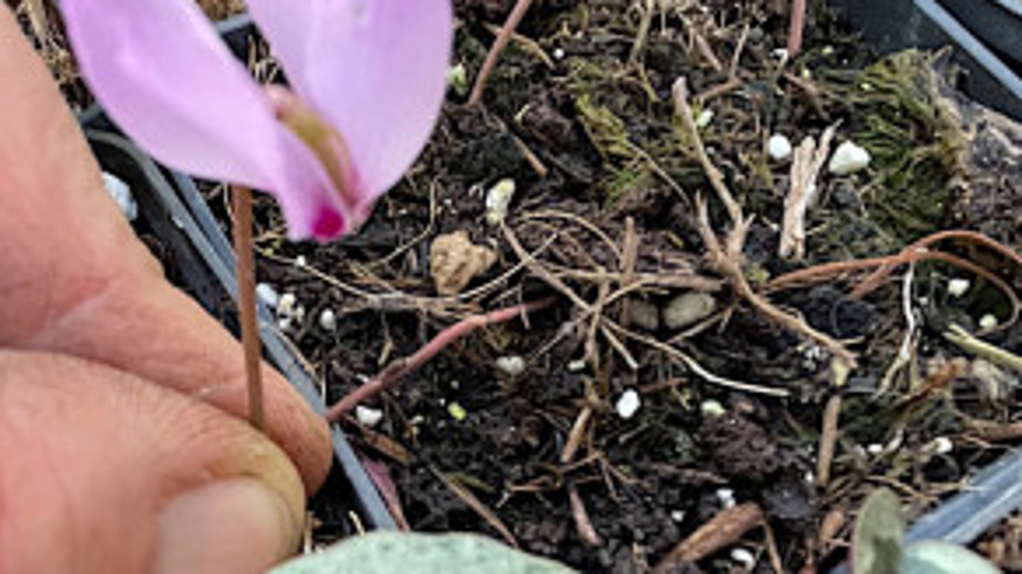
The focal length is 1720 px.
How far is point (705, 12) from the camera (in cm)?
19.1
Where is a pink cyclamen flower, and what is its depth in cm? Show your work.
Position in the image: (309, 26)
Edge pixels: (75, 54), (453, 29)
Apparent span = √((453 − 75)² + (54 − 29)²) = 379 px
Physical span ≈ 2.2 cm
Depth = focal length × physical span / apparent span = 1720 × 2.2 / 379 = 10.0 cm
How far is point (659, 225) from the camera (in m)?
0.174
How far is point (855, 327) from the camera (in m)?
0.167
